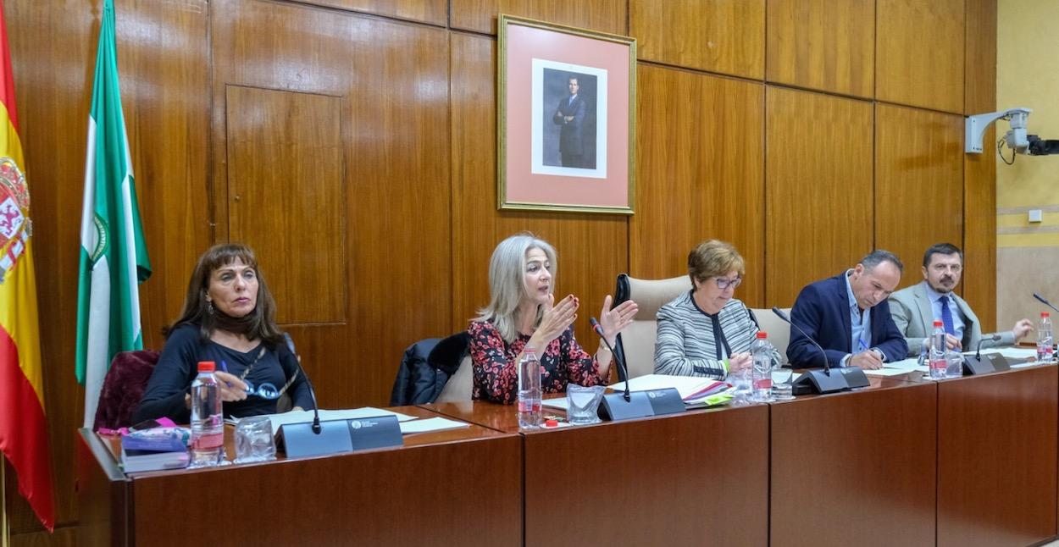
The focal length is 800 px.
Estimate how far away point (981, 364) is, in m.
2.67
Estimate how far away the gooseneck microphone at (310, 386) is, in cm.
148.3
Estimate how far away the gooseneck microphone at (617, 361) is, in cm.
205.7
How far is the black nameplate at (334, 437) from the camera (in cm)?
148.8
